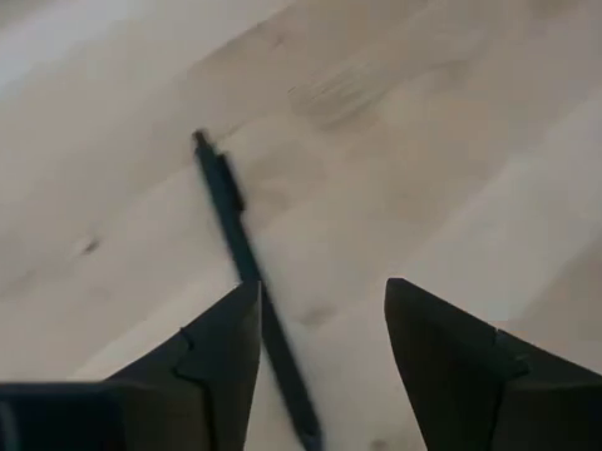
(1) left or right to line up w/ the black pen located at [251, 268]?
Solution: left
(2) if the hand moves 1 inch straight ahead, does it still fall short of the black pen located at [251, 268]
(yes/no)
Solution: yes
